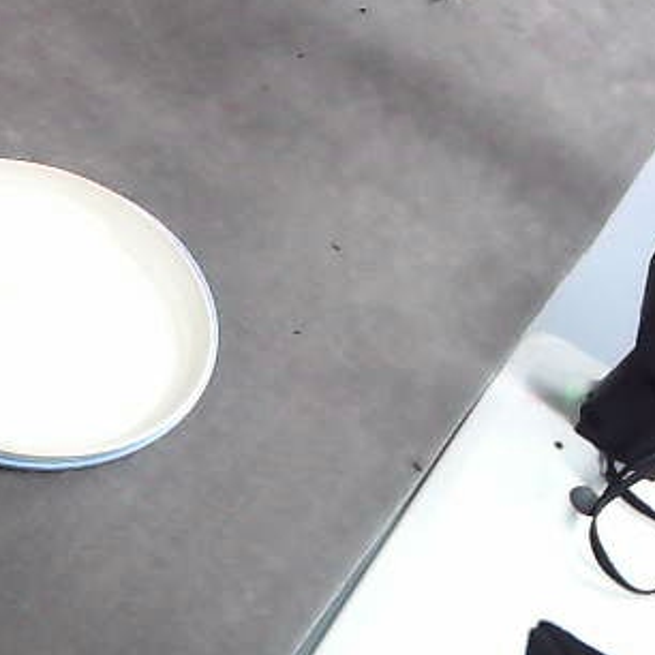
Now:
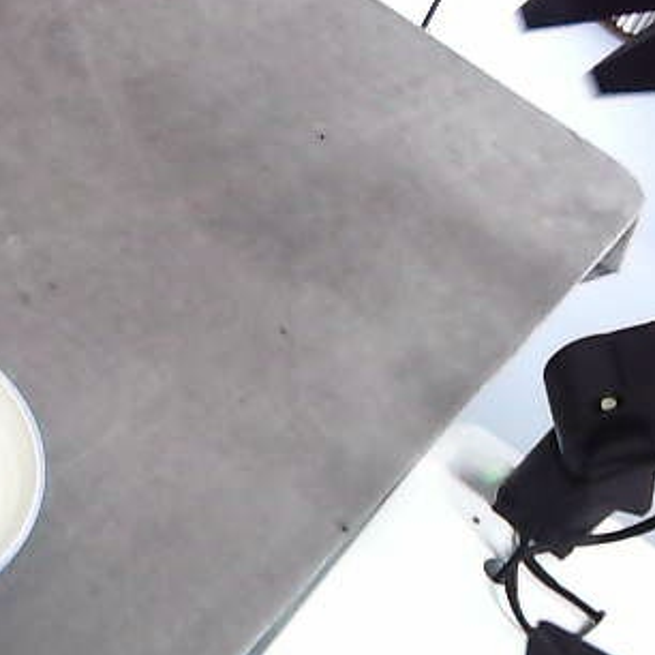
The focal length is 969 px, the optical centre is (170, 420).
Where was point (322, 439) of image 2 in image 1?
[386, 368]
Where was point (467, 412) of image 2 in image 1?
[541, 320]
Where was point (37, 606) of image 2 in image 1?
[99, 586]
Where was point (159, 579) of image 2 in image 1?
[225, 542]
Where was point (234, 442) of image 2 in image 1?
[292, 380]
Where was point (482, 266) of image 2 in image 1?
[549, 147]
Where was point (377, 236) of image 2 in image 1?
[431, 124]
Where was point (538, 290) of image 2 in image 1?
[611, 169]
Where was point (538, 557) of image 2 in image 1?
[628, 480]
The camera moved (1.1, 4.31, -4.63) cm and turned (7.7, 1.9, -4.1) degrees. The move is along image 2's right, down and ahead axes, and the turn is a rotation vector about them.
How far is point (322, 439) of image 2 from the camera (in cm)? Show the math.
In image 1: (386, 368)
Lens distortion: small
Without the rotation = (386, 368) rotated by (-7.7, -1.9, 4.1) degrees = (352, 513)
Parallax in y = 513 - 439 = 74 px
Pixels from centre = 513 - 420 = 93 px
Depth = (focal length * move down - pixels from centre * move ahead) / parallax = (969 * 4.31 - 93 * (-4.63)) / 74 = (4176.39 - (-430.59)) / 74 = 4606.98 / 74 = 62.3 cm
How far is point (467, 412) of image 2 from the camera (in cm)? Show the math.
In image 1: (541, 320)
Lens distortion: small
Without the rotation = (541, 320) rotated by (-7.7, -1.9, 4.1) degrees = (505, 476)
Parallax in y = 476 - 412 = 64 px
Pixels from centre = 476 - 420 = 56 px
Depth = (focal length * move down - pixels from centre * move ahead) / parallax = (969 * 4.31 - 56 * (-4.63)) / 64 = (4176.39 - (-259.28)) / 64 = 4435.67 / 64 = 69.3 cm
